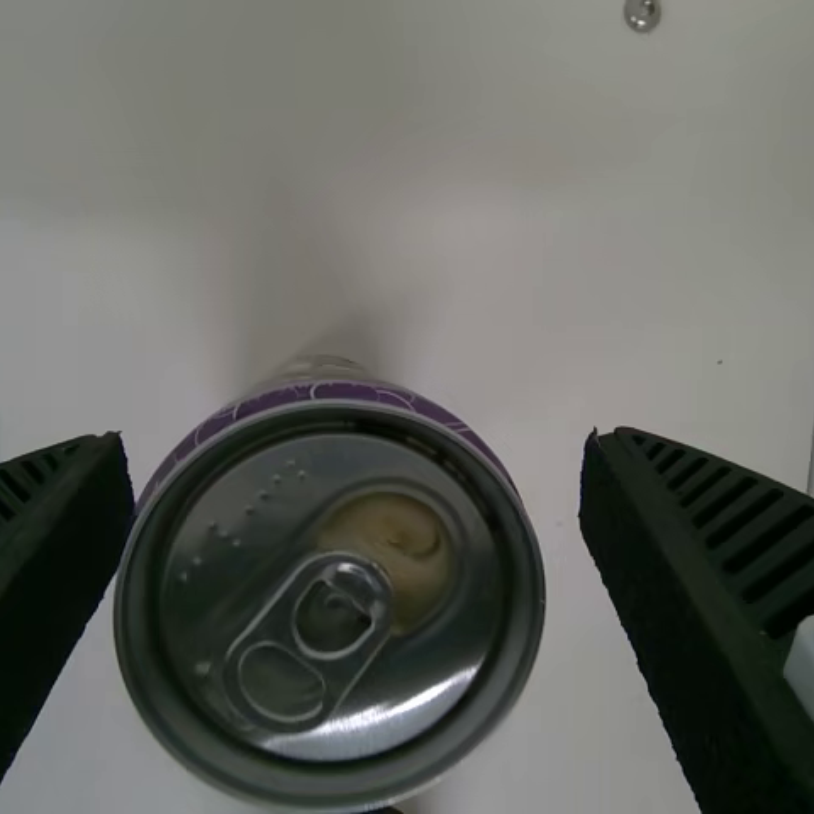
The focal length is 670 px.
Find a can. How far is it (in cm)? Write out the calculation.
Location: (329, 602)
Edge pixels: (170, 752), (481, 441)
Size in the image = √((481 − 170)² + (752 − 441)²) = 440 px
Physical size ≈ 5.5 cm
Depth = focal length × physical size / size in the image = 670 × 5.5 / 440 = 8.4 cm
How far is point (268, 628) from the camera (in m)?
0.084
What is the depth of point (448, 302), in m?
0.235
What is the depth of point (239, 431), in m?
0.082
